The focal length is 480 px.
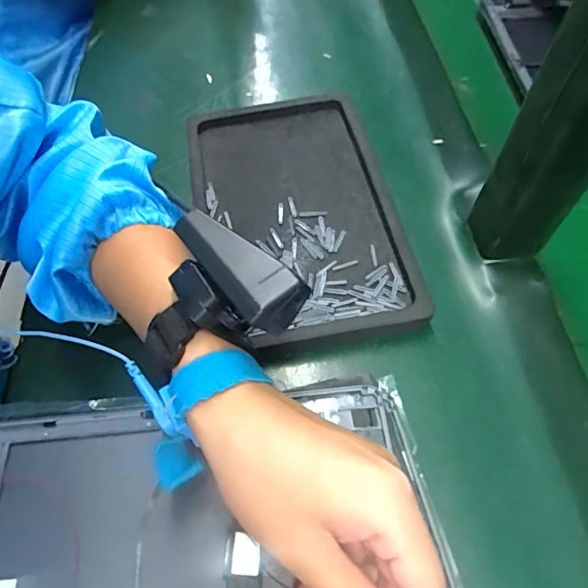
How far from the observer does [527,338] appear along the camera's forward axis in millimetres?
333

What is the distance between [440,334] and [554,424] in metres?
0.086

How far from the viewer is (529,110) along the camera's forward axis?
0.275m

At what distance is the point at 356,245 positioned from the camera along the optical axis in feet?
1.205

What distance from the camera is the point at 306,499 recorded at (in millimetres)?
184

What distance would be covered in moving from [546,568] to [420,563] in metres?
0.130

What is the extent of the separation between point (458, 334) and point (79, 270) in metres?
0.251

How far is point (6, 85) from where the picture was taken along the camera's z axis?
9.77 inches

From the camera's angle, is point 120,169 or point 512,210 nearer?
point 120,169

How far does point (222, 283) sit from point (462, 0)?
538 millimetres

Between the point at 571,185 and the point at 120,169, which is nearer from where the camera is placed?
the point at 120,169

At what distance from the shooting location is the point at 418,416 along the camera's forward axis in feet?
1.024

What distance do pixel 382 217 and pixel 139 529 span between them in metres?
0.273

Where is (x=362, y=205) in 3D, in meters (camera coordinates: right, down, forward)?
(0.055, -0.072, 0.388)

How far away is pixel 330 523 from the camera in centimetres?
18.7

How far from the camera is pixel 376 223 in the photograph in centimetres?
37.9

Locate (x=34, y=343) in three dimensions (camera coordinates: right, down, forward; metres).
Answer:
(-0.187, 0.036, 0.337)

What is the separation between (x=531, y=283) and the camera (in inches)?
13.69

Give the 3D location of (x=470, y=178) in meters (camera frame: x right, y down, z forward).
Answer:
(0.148, -0.097, 0.407)

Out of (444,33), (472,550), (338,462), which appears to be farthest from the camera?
(444,33)

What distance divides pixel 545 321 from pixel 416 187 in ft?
0.503

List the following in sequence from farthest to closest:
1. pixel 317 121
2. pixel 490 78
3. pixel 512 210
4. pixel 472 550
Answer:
pixel 490 78 > pixel 317 121 > pixel 512 210 > pixel 472 550

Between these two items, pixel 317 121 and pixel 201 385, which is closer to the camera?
pixel 201 385
